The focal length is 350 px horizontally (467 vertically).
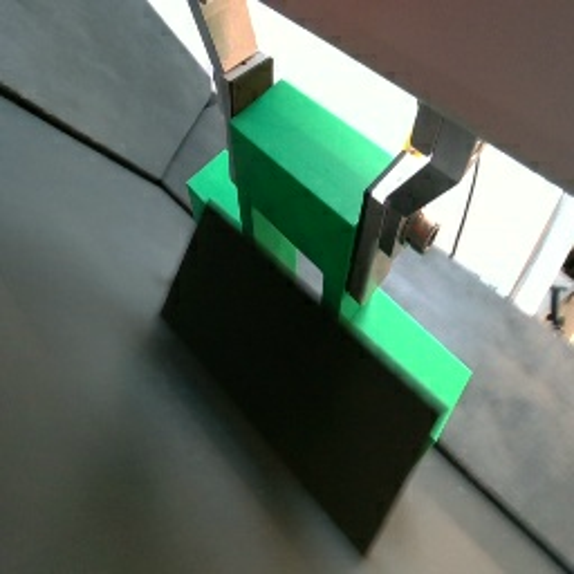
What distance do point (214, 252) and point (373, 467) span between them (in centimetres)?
9.4

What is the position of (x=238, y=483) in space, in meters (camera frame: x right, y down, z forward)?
(-0.013, 0.046, 0.111)

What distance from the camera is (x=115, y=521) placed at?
0.075m

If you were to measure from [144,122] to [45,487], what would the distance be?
461 mm

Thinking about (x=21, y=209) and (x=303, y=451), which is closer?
(x=303, y=451)

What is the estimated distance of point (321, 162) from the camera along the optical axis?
0.421 ft

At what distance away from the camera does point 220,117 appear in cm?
59.1

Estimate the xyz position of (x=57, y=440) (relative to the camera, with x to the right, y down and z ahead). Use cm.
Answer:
(-5.2, 2.6, 8.1)

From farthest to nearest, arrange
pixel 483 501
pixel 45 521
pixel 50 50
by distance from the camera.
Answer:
1. pixel 50 50
2. pixel 483 501
3. pixel 45 521

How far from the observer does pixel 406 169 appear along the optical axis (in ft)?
0.347

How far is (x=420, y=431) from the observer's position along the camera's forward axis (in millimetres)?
119

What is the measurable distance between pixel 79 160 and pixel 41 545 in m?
0.311

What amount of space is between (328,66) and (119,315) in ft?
1.999

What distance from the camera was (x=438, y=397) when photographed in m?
0.147

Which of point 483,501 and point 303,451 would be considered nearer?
point 303,451

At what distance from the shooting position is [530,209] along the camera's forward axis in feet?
1.600

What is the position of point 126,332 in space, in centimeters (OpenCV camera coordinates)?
(-6.0, 1.3, 13.8)

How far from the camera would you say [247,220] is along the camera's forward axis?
16.7cm

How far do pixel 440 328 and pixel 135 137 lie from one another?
0.411 metres

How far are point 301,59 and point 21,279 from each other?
0.650 m

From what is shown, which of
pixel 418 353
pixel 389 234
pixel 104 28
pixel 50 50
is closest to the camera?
pixel 389 234

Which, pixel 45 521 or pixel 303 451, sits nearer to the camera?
pixel 45 521

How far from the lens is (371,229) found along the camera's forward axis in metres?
0.109
